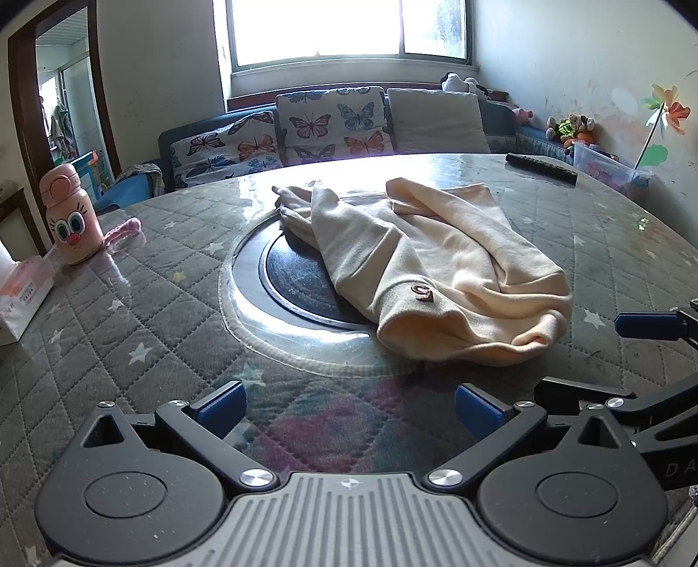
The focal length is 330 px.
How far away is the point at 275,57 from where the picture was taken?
201.3 cm

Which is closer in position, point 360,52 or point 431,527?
point 431,527

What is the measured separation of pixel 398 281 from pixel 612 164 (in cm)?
166.1

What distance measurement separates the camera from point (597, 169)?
119.6cm

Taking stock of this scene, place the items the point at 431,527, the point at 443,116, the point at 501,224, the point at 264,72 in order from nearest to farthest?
the point at 431,527
the point at 501,224
the point at 443,116
the point at 264,72

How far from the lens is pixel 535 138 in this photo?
164.7cm

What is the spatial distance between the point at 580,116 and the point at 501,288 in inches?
78.86

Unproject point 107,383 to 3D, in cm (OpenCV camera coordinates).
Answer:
(-19.8, 6.2, 20.1)

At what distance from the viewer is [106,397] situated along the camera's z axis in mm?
191

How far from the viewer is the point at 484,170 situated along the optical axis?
54.3 centimetres

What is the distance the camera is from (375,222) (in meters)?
0.288

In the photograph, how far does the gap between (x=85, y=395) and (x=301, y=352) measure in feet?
0.624

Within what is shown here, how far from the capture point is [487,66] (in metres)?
2.065

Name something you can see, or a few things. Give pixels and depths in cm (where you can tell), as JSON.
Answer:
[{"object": "small brown logo", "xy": [420, 292], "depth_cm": 21.0}, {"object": "pink cartoon bottle", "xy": [70, 217]}, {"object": "tissue box", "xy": [21, 300]}]

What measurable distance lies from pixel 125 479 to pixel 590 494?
0.319ft

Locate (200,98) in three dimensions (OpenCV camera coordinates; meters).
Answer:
(-0.920, -1.265, 1.516)

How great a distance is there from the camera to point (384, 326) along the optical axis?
19.5 cm
